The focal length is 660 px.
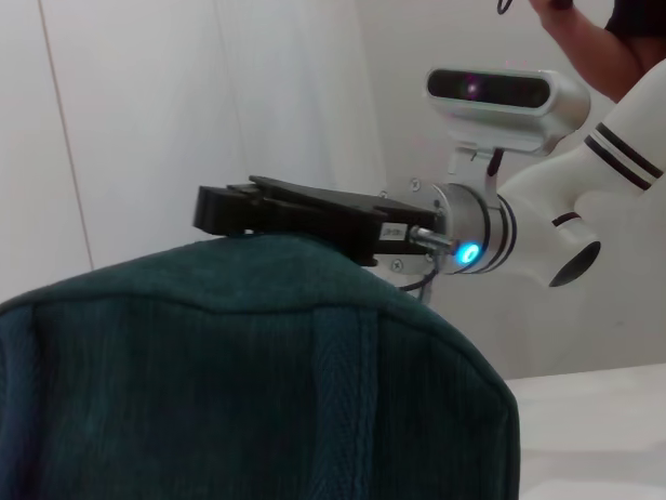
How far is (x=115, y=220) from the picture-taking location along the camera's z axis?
0.711m

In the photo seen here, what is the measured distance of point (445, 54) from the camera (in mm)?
1592

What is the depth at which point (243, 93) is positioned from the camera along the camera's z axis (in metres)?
1.025

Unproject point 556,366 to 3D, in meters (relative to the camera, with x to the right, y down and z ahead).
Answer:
(0.529, 0.276, 1.578)

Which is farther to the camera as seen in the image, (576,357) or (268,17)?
(576,357)

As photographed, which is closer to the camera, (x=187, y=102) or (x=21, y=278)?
(x=21, y=278)

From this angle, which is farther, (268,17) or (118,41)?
(268,17)

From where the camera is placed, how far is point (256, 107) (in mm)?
1057

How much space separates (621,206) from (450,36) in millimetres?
558

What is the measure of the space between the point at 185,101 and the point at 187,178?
106 millimetres

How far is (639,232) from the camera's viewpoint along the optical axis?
4.929 feet

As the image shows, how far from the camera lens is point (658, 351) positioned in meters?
1.512

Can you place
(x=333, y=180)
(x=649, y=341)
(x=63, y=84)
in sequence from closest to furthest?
(x=63, y=84) < (x=333, y=180) < (x=649, y=341)

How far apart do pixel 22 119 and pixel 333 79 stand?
0.879 m

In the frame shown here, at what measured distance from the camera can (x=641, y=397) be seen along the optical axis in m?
0.743

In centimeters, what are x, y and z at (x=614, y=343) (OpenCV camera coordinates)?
(64.8, 21.6, 153.6)

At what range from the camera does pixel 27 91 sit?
63.0cm

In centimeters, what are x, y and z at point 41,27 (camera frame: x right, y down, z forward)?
(-29.0, -22.1, 66.0)

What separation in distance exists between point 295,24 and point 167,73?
0.483m

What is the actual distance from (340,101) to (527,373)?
788mm

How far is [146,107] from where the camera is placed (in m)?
0.793

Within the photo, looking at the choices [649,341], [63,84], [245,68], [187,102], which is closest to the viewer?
[63,84]

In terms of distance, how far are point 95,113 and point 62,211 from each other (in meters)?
0.129
